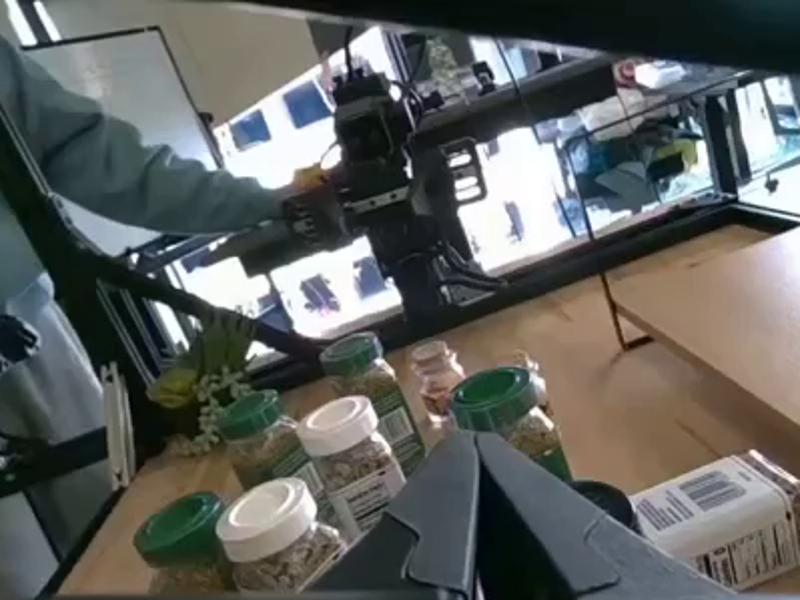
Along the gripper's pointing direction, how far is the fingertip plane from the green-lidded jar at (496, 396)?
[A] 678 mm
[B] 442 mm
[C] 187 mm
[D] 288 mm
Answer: C
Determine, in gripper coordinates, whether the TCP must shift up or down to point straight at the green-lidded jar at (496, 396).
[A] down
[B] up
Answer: A
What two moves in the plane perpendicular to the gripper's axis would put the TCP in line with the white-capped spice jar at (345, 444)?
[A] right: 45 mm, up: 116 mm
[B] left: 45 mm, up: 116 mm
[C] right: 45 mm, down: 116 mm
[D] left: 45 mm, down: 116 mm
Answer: D
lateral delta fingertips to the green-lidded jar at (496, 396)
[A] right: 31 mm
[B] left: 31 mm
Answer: A
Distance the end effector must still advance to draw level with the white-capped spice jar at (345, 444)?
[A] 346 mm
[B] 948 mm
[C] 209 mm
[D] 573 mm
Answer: C
